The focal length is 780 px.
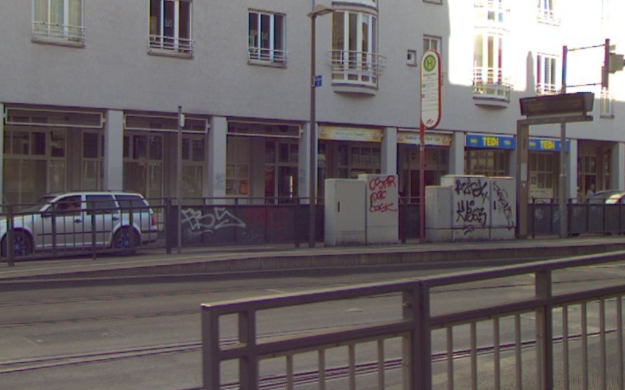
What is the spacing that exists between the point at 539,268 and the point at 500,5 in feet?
61.5

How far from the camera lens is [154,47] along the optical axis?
21.2 metres

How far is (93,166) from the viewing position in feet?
76.0

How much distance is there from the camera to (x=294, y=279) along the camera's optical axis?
11.9m

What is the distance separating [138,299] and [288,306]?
1893 mm

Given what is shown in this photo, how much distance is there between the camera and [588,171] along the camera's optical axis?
3954cm

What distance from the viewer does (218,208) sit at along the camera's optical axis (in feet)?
47.1

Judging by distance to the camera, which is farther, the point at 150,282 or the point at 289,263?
the point at 289,263

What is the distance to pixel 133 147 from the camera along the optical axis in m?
25.1

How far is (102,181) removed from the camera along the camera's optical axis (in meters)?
20.5

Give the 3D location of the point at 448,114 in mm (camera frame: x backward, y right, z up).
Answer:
(-28753, 4753, 2762)

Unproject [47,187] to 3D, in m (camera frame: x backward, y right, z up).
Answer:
(-22.52, -7.91, 0.20)

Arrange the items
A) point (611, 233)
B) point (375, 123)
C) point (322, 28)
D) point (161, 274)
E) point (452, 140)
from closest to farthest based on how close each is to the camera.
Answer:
1. point (161, 274)
2. point (611, 233)
3. point (322, 28)
4. point (375, 123)
5. point (452, 140)

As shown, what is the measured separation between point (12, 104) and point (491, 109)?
17.4 meters

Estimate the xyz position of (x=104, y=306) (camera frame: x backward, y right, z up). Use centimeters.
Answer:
(-914, -248, -129)

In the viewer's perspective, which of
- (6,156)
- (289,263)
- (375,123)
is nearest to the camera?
(289,263)

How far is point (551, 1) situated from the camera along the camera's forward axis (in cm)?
3248

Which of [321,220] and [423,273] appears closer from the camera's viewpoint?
[423,273]

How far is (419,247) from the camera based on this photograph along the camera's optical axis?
584 inches

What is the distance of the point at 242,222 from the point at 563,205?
9.84 m

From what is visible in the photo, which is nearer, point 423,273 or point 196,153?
point 423,273

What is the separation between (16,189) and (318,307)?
1533cm

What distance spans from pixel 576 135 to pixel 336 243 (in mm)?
27595
